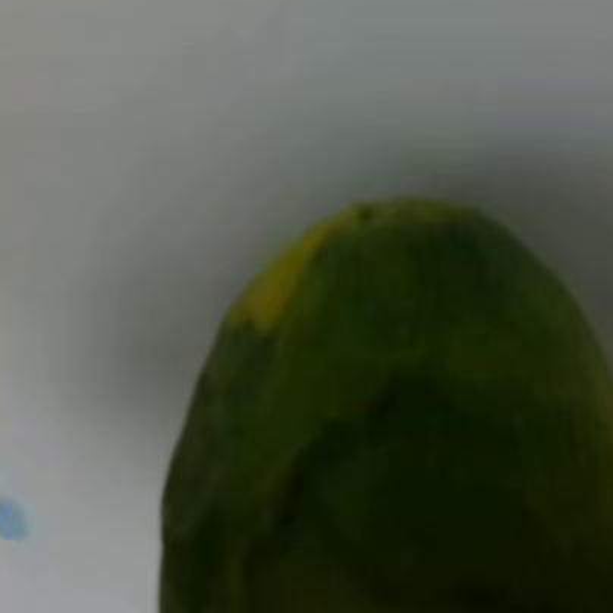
Operator: Find the left/right offset of the lime relative to the tips of the gripper. [centimeters]
Robot: right 0.9 cm
Operator: In the wrist camera, up or down from the end effector centerline, how far is the lime? [centimeters]
Robot: up 1.8 cm
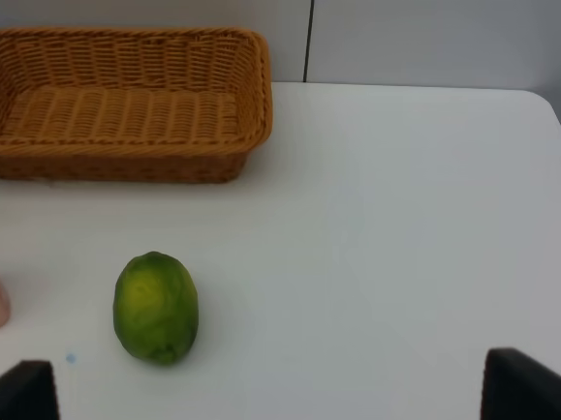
Operator: Find the left/right offset of the green lime relative to the tips of the gripper. [centimeters]
Robot: left 5.8 cm
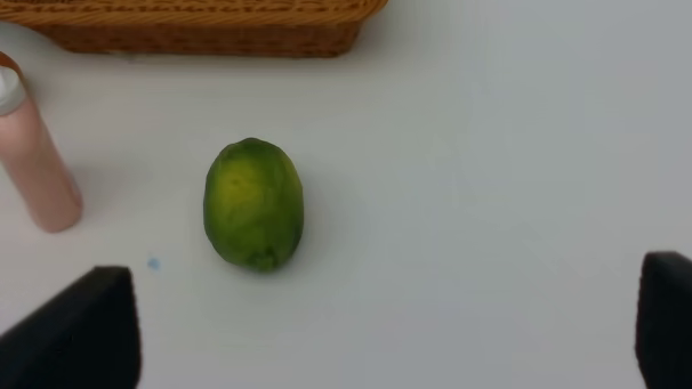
Operator: Find the left/right offset of the green lime relative to the tips of the gripper. [centimeters]
Robot: left 5.8 cm
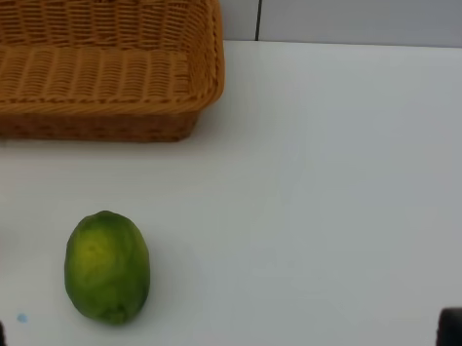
Operator: Find the left/right offset of the lime relative to the tips of the gripper. [centimeters]
Robot: left 5.8 cm
